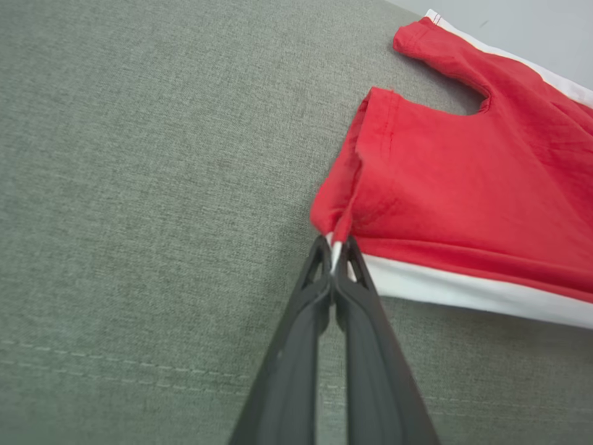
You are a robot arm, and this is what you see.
sensor-to-point at (468,214) distance: 15.8 cm
shallower of the point at (223,240) and the point at (237,40): the point at (223,240)
the point at (586,384) distance from viewpoint: 14.4 cm
the point at (584,219) z distance from camera: 18.0 cm
the point at (546,34) z distance from camera: 47.2 cm
the point at (553,258) z-depth: 15.5 cm
